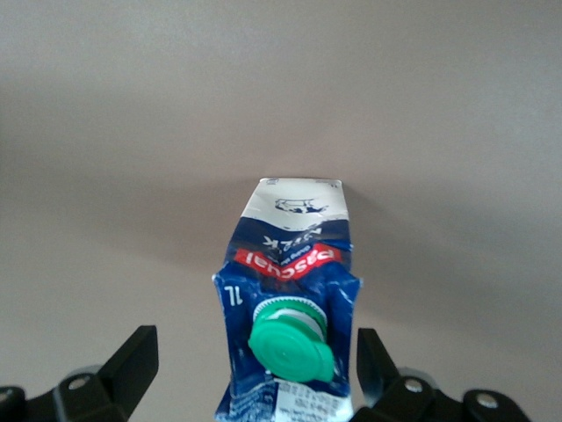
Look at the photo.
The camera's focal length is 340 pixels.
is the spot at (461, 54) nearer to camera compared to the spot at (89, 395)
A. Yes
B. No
B
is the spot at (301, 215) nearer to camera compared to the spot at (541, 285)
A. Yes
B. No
A
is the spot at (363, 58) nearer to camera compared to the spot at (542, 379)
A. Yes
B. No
A
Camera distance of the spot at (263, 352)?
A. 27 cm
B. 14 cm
B
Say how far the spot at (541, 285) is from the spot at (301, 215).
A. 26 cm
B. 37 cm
A
